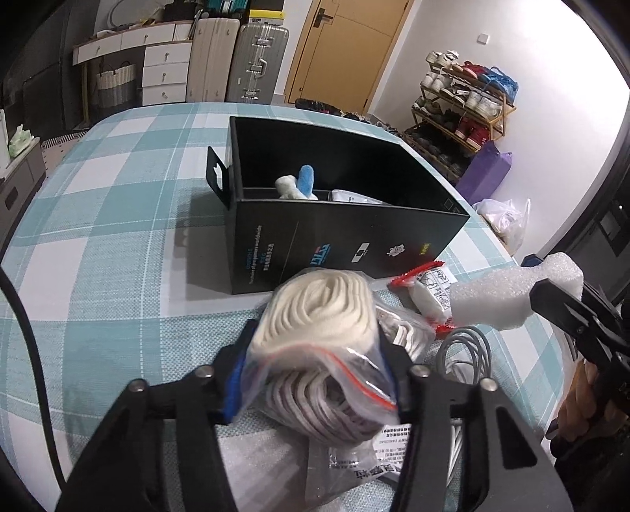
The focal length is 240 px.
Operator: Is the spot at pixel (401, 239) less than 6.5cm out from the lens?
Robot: Nope.
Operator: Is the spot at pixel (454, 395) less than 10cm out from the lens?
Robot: Yep.
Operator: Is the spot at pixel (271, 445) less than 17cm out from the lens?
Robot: Yep.
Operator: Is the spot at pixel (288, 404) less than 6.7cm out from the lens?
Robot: Nope.
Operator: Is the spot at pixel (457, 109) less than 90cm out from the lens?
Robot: Nope.
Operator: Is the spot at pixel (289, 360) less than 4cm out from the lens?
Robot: Nope.
